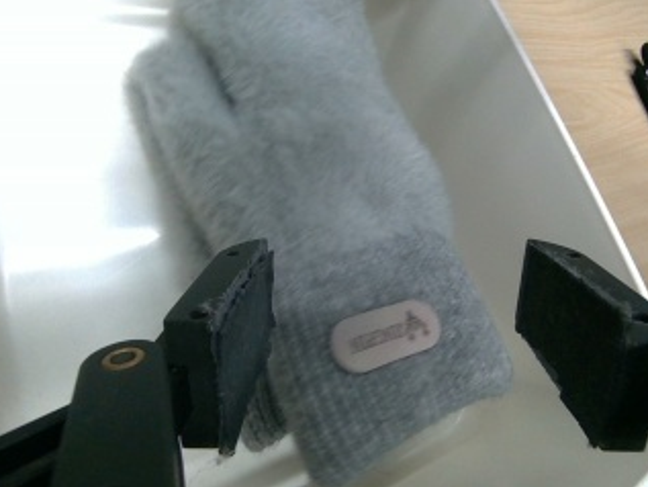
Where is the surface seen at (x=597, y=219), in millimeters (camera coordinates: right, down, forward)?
(99, -9, 153)

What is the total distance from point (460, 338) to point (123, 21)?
21.1cm

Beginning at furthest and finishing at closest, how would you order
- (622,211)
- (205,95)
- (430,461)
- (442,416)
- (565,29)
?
(565,29)
(622,211)
(430,461)
(205,95)
(442,416)

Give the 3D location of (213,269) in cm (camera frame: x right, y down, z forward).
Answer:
(-2.1, 0.5, 8.5)

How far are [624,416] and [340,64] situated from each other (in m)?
0.152

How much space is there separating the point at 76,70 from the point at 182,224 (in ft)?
0.274

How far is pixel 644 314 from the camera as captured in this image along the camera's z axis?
0.065 metres

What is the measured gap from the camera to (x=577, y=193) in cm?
15.8

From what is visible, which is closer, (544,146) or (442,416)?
(442,416)

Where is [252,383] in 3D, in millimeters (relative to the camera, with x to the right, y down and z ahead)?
(-13, 27, 86)

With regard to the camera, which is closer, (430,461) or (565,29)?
(430,461)

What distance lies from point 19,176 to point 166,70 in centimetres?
7.1

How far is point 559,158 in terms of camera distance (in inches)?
6.39

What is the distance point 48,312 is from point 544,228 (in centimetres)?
18.9

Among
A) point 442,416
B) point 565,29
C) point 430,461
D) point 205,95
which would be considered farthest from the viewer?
point 565,29

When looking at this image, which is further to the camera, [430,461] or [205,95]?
[430,461]

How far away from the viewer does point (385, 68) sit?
23.5cm

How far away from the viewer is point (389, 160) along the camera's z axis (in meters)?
0.160

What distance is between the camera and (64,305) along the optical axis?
0.169m

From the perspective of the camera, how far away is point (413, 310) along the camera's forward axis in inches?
5.50

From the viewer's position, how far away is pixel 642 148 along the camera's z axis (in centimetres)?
36.6

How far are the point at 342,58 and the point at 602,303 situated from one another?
0.465 ft

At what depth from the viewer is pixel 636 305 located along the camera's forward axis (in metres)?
0.067
